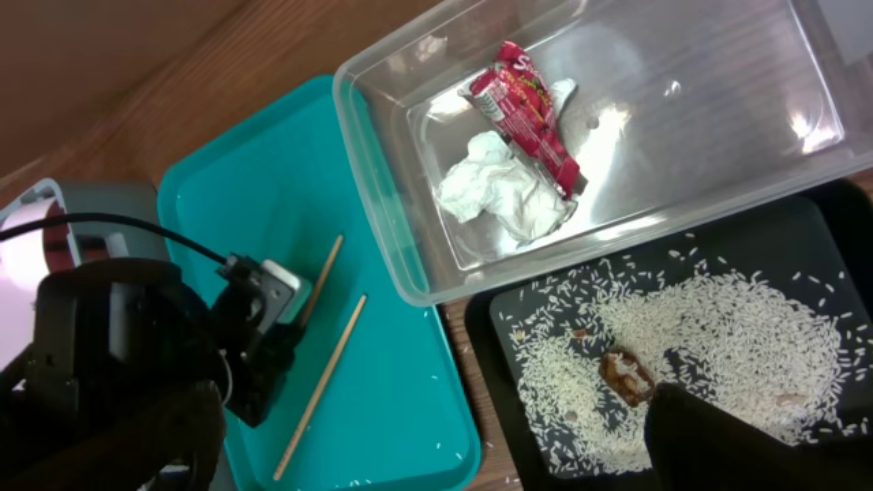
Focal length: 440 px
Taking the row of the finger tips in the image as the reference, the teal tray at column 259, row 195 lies above it.
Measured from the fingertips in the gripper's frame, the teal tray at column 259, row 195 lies 19.1 centimetres left, 8.1 centimetres down and 38.7 centimetres forward.
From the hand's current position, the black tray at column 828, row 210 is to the right.
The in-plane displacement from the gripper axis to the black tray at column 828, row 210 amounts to 26.4 centimetres right and 3.1 centimetres down.
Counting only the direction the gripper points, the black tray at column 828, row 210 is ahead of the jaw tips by 20.6 centimetres.
